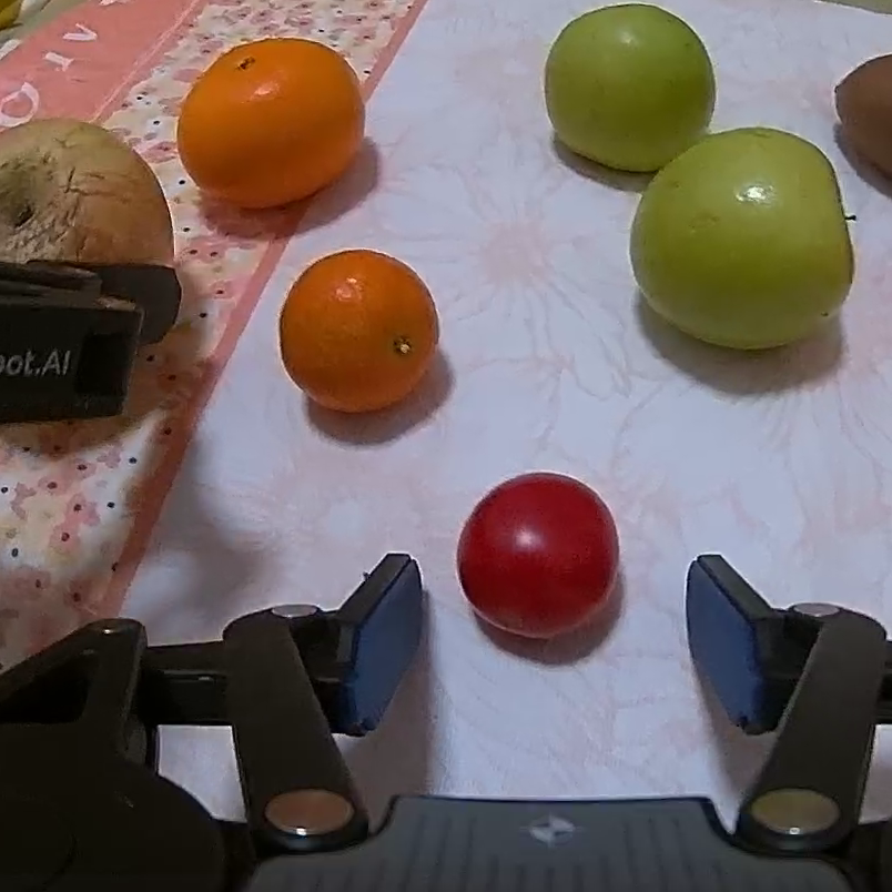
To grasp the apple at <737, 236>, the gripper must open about 5.2 cm.
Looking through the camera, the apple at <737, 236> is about 17.8 cm away.
